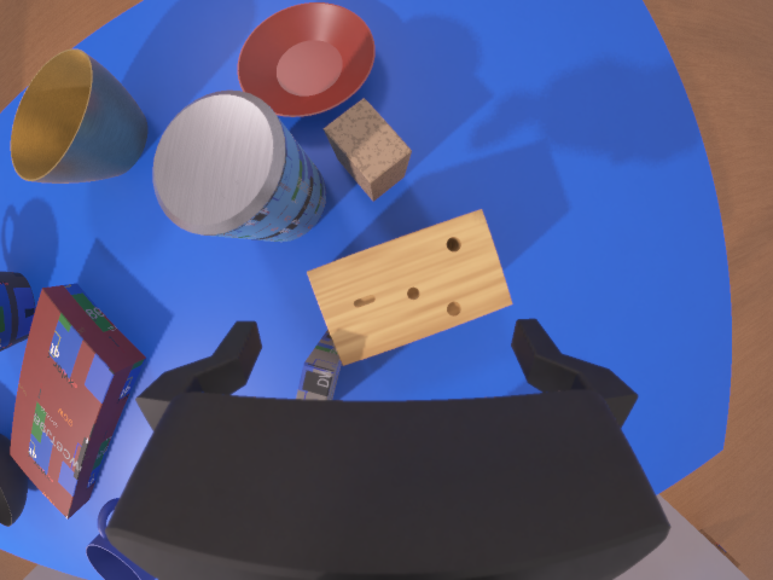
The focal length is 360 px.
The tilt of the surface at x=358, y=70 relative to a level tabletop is 40 deg.
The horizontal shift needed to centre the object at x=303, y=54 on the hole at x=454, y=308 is 19.9 cm.
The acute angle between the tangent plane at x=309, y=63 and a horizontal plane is 0 deg.
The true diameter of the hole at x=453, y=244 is 0.8 cm.
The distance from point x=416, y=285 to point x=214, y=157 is 11.7 cm.
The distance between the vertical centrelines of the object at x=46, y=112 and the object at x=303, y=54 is 18.3 cm.
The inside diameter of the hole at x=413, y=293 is 0.7 cm.
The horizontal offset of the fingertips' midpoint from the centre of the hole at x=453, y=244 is 5.1 cm.
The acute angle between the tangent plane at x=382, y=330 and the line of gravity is 90 deg.
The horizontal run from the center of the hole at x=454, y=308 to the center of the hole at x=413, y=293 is 2.3 cm.
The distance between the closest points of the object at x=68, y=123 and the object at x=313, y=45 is 8.9 cm.
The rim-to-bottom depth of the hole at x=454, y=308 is 0.5 cm.
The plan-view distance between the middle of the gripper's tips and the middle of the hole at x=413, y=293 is 1.8 cm.
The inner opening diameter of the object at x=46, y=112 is 9.7 cm.
